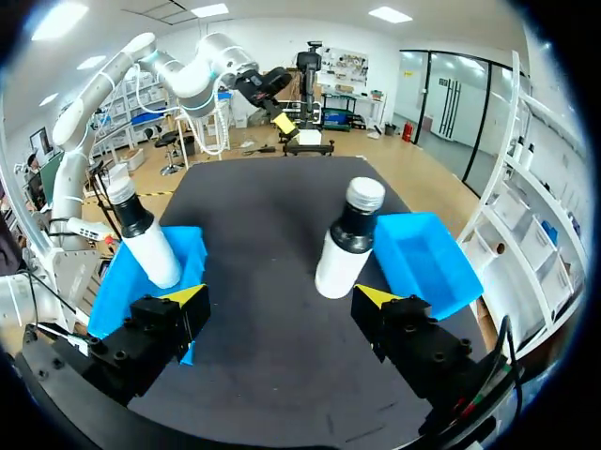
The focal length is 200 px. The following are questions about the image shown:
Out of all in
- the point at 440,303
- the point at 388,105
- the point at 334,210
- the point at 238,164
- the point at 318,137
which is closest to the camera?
the point at 440,303

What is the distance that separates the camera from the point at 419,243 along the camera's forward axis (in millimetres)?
391

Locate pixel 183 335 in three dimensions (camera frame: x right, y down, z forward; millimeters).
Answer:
(-47, 52, 69)

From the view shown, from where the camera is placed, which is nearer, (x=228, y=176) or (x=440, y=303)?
(x=440, y=303)

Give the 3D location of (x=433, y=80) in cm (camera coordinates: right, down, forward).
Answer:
(292.5, -284.8, 245.9)

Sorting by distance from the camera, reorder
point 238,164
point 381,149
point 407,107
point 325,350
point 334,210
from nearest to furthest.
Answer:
point 325,350, point 334,210, point 238,164, point 381,149, point 407,107

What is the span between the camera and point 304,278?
0.334 meters

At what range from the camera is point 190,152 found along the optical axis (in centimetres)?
250.2

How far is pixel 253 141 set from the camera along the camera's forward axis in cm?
297.1

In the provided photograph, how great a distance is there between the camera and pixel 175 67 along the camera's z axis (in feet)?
1.284

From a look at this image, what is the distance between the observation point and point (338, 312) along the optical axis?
286 millimetres

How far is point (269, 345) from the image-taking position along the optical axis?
243 mm

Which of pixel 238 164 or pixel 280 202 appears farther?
pixel 238 164

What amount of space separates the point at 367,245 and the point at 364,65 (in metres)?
4.913

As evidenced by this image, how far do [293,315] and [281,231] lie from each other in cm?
19.0

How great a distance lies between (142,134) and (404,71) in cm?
612.6

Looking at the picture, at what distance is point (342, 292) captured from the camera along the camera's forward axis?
293 mm

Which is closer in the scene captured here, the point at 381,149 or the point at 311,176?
the point at 311,176

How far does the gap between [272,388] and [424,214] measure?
1.443 feet

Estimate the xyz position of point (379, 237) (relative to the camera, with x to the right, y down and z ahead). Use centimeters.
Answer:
(17.4, 3.5, 35.5)

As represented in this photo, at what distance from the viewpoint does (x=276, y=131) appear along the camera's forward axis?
131.02 inches

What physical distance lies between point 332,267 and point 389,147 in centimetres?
363.1

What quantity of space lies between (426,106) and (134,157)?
5.481m
